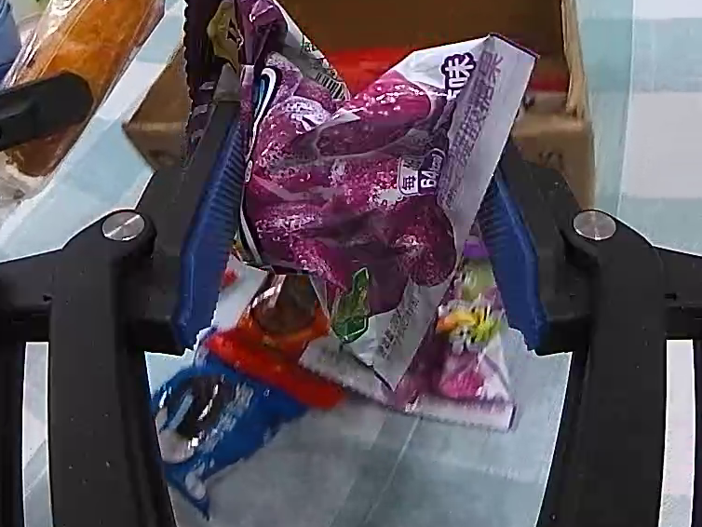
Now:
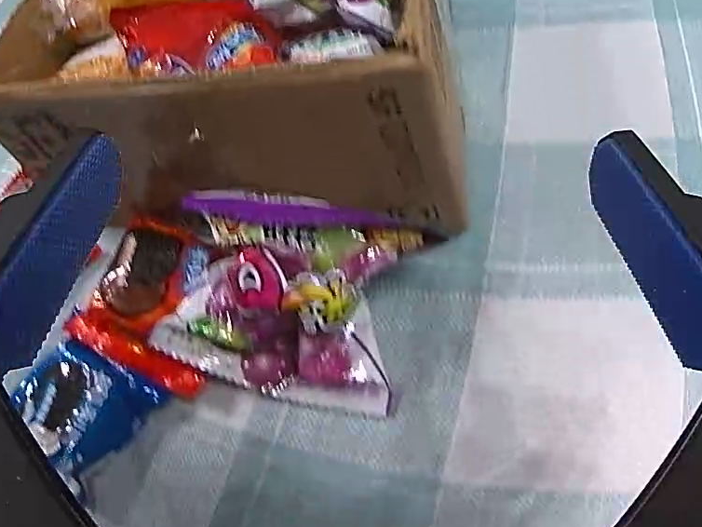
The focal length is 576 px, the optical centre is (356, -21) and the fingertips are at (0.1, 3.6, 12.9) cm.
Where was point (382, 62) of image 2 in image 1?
[549, 126]
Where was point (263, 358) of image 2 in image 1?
[403, 377]
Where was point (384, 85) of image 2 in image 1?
[553, 146]
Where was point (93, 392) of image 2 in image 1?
[235, 403]
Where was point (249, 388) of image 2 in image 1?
[385, 404]
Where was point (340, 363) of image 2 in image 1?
[473, 382]
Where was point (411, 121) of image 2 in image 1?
[572, 179]
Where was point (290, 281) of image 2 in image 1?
[443, 306]
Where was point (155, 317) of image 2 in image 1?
[304, 337]
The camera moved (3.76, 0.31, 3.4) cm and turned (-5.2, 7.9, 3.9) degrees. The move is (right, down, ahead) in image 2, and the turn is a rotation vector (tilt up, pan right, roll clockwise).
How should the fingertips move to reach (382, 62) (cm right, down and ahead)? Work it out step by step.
Match in image 1: (549, 126)
Lens distortion: too large to triangulate
Depth by eye: about 16.7 cm
Right of the camera = (x - centre x) * depth / focal length = (382 - 356) * 16.7 / 576 = 0.8 cm
Down from the camera = (y - centre y) * depth / focal length = (62 - (-21)) * 16.7 / 576 = 2.4 cm
From the fingertips = (right, down, depth) - fingertips = (0.8, 2.4, 16.7) - (0.1, 3.6, 12.9) = (0.7, -1.2, 3.8) cm
If I closed now, would that point be between the fingertips? no
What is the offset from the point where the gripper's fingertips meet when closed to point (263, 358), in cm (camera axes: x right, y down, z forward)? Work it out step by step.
Match in image 1: (403, 377)
Lens distortion: too large to triangulate
Depth by eye: about 18.0 cm
Right of the camera: about -3.5 cm
Down from the camera: about 14.2 cm
From the fingertips = (right, down, depth) - fingertips = (-3.5, 14.2, 18.0) - (0.1, 3.6, 12.9) = (-3.6, 10.6, 5.1) cm
If I closed now, would that point be between the fingertips? no
